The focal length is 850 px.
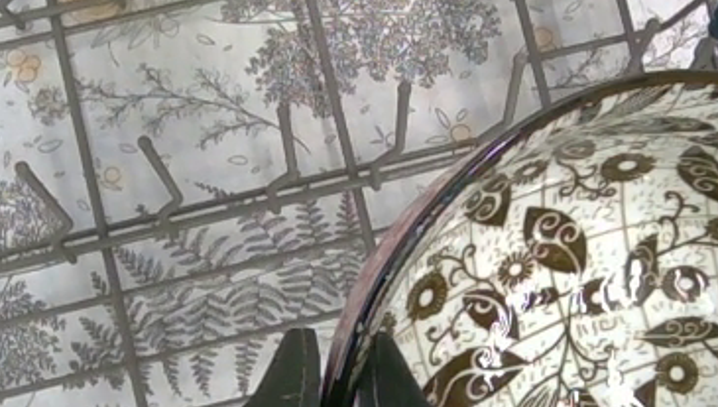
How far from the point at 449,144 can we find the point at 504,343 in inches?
8.12

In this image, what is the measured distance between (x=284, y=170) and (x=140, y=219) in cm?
7.0

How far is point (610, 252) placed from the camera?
6.95 inches

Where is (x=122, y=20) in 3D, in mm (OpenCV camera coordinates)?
(-104, -80, 376)

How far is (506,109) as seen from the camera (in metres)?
0.399

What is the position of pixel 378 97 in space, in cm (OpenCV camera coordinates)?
(0.9, -5.0, 40.0)

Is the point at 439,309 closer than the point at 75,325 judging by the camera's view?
Yes

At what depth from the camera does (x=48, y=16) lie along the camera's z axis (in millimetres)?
361

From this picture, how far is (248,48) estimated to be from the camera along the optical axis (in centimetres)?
40.1

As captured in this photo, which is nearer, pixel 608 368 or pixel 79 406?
pixel 608 368

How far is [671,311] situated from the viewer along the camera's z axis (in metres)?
0.178

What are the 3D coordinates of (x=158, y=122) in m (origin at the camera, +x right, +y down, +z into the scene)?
(-0.093, -0.037, 0.396)

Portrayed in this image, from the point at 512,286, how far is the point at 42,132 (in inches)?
11.40

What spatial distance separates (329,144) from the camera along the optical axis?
39.7cm

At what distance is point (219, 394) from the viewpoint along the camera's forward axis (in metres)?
0.383

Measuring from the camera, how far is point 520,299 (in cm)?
17.3

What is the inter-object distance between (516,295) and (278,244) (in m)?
0.229

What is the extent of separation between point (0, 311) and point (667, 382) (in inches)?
12.17

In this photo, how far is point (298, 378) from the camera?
114 millimetres

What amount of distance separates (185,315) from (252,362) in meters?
0.038

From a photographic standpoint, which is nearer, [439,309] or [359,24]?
[439,309]
